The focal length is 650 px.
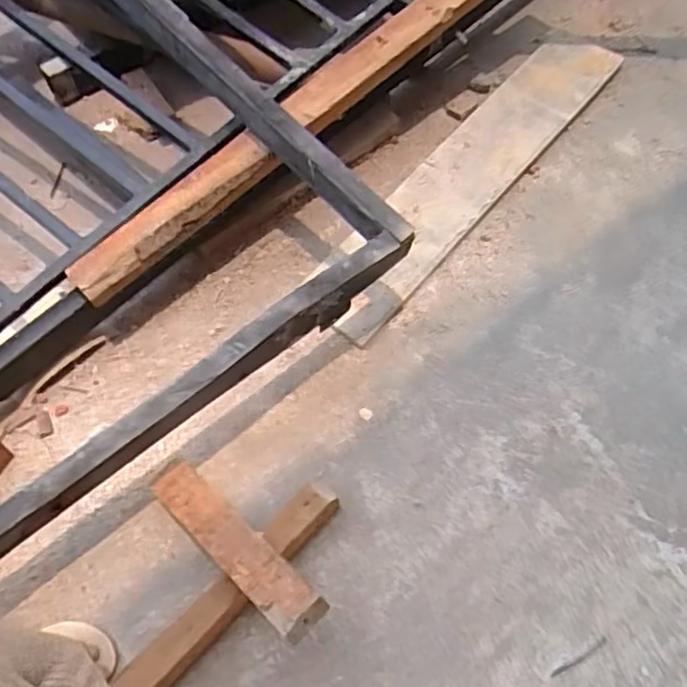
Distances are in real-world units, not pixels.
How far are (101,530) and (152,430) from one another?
7.20 inches

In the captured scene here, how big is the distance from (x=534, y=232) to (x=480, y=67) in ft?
1.240

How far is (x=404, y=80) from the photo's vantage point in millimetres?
1182

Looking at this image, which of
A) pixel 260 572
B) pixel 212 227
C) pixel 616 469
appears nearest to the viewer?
pixel 260 572

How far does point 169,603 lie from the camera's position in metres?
0.770

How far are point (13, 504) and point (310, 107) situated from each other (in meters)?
0.650

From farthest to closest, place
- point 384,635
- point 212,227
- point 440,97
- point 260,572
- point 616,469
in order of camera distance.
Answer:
1. point 440,97
2. point 212,227
3. point 616,469
4. point 384,635
5. point 260,572

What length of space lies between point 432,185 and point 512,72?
30.8cm

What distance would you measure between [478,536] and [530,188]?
1.890 ft

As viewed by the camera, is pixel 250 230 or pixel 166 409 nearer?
pixel 166 409

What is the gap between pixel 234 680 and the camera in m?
0.734

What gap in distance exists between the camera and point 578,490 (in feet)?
2.695

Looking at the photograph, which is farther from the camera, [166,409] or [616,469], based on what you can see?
[616,469]

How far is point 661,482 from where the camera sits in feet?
2.716

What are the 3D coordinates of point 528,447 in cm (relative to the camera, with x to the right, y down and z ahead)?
(24.3, 13.6, 85.2)

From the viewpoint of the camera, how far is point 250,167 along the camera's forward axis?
918 mm

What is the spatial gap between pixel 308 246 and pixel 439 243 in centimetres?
20.6

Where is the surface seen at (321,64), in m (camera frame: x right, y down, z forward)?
(-0.035, -0.450, 1.046)

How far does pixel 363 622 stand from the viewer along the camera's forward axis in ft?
2.482

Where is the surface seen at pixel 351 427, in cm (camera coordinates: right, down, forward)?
(1.0, 11.3, 87.7)

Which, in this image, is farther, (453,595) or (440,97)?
(440,97)

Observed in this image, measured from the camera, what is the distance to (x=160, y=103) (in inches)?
44.50

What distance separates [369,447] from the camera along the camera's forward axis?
0.863 metres
